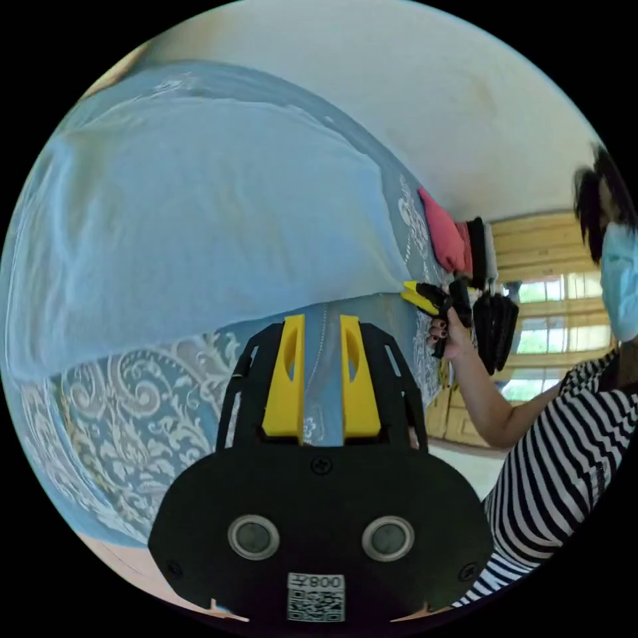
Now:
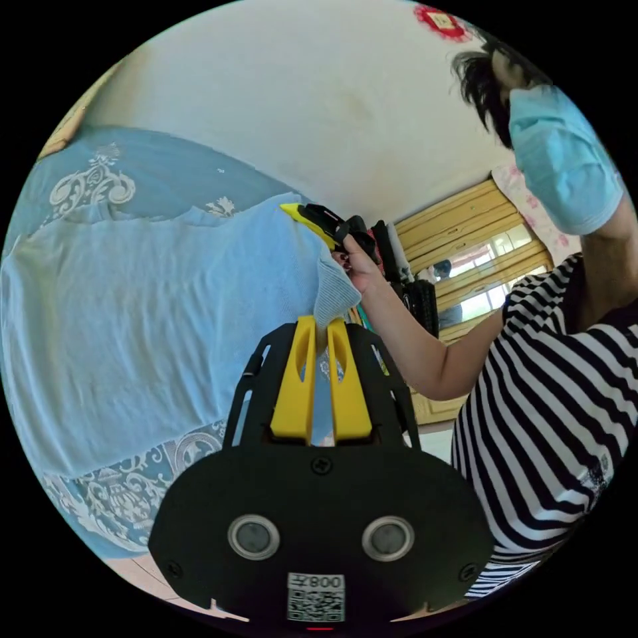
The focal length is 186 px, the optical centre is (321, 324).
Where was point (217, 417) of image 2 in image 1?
hidden
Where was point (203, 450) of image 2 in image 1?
hidden
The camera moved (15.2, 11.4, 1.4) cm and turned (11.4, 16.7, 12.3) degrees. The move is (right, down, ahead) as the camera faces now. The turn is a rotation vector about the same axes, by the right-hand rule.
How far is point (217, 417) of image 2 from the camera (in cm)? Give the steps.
In image 1: hidden, so can't triangulate
Estimated depth ~ 20.0 cm
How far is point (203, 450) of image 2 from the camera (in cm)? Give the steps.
In image 1: hidden, so can't triangulate
Estimated depth ~ 17.0 cm
